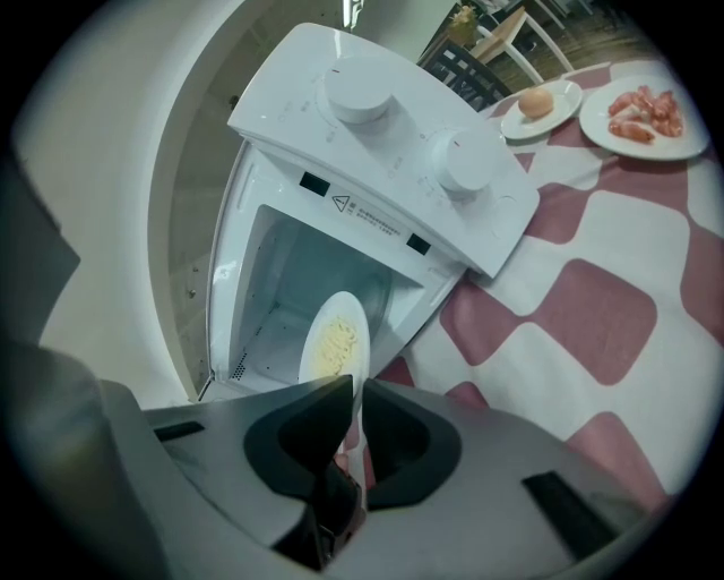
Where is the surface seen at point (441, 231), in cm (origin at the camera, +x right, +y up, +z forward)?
(5.8, 4.0, 11.2)

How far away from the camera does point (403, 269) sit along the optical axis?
0.520 feet

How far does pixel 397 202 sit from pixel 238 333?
9.61 inches

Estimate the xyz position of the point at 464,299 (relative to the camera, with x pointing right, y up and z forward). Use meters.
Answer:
(0.115, -0.013, 0.173)

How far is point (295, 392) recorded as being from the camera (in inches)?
2.95

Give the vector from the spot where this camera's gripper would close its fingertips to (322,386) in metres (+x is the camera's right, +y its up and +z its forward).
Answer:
(-0.014, -0.001, -0.022)

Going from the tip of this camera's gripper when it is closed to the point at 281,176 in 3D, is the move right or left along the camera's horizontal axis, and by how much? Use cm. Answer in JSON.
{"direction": "left", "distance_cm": 5.5}

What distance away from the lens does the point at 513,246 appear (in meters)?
0.12

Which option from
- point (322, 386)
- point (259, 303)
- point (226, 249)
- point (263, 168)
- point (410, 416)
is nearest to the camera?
point (410, 416)

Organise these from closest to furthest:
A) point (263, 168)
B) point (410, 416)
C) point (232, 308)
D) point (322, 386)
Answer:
point (410, 416) → point (322, 386) → point (263, 168) → point (232, 308)

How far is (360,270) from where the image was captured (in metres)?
0.43

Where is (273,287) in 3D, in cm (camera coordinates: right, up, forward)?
(-21.6, 0.3, 39.4)

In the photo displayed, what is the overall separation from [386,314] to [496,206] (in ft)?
0.56

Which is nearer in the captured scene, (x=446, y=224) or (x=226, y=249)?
(x=446, y=224)

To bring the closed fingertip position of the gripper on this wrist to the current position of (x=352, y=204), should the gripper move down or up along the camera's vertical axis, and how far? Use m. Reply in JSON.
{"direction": "up", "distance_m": 0.120}

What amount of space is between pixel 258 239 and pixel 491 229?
0.675 ft

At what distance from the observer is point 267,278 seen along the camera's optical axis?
13.38 inches

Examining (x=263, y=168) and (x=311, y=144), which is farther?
(x=263, y=168)

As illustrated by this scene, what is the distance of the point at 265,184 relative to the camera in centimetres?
11.3

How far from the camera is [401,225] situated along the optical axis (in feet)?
0.46

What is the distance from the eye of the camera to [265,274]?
0.32 meters

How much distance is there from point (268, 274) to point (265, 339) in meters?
0.14

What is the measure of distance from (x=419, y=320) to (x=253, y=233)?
0.631 feet

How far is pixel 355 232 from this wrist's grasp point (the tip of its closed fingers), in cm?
10.5

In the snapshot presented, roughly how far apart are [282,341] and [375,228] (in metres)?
0.35

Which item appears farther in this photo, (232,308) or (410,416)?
(232,308)

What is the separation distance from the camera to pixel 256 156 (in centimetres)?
10.2
